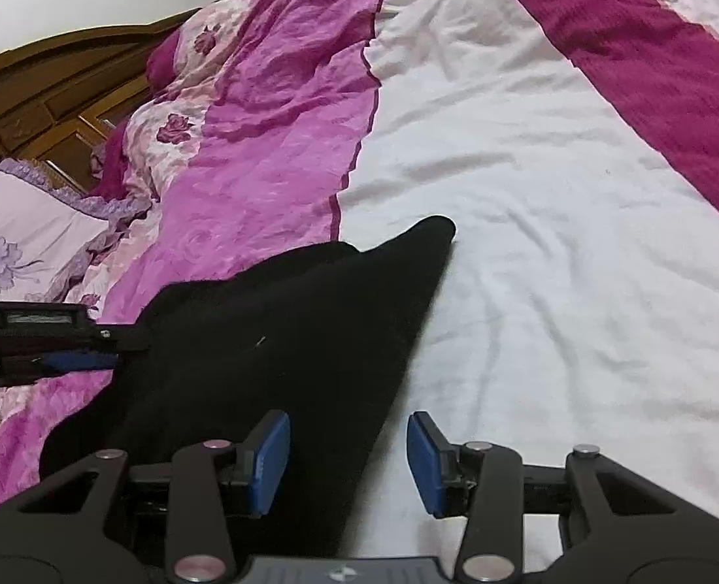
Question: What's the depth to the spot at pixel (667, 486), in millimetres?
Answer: The spot at pixel (667, 486) sits about 146 millimetres away.

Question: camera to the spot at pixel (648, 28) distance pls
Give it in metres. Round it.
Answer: That's 0.44 metres.

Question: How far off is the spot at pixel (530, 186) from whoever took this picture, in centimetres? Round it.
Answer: The camera is 37 centimetres from the spot at pixel (530, 186).

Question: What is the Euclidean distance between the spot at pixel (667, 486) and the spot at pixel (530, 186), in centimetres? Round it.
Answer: Just about 27 centimetres.

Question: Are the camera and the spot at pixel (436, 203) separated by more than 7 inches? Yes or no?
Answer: Yes

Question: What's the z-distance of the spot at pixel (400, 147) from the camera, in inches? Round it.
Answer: Close to 22 inches.

